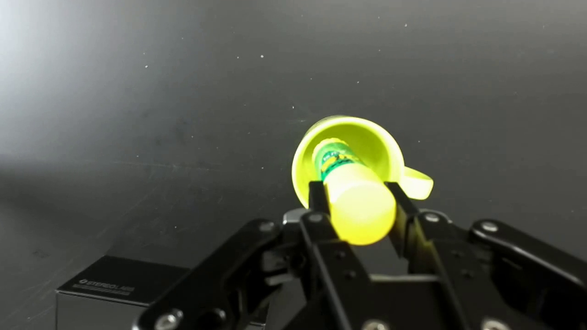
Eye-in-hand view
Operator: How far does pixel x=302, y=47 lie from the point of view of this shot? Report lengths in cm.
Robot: The camera is 33.6 cm from pixel x=302, y=47.
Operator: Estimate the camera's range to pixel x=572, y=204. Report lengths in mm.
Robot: Roughly 353 mm from the viewpoint.
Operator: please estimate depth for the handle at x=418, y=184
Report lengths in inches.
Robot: Looks like 11.0 in.
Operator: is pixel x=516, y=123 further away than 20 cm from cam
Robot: Yes
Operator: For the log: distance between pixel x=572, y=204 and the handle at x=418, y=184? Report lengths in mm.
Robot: It comes to 203 mm.
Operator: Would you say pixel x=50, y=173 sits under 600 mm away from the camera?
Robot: Yes
